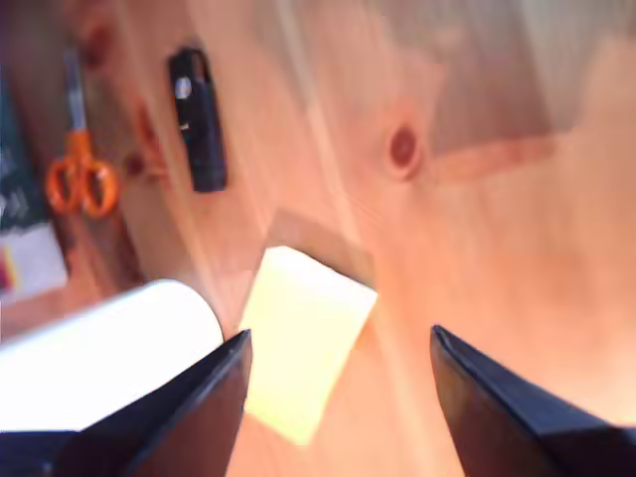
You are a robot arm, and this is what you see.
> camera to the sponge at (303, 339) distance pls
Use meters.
It's roughly 0.210 m from the lens.
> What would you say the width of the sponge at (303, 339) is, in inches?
Best guess: 2.2 in.
